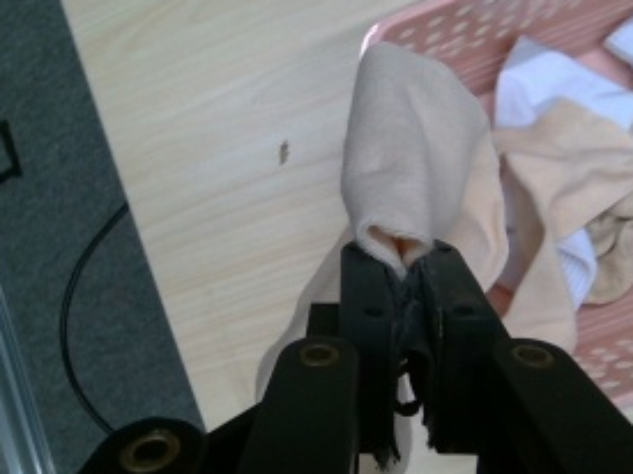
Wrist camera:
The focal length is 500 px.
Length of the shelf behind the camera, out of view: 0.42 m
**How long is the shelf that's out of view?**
The shelf that's out of view is 0.42 m long.

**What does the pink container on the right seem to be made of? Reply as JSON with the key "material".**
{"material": "plastic"}

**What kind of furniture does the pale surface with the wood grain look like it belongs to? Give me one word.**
Table

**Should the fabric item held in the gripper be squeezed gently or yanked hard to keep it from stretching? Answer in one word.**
Gently

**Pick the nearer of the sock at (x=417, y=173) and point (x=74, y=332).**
the sock at (x=417, y=173)

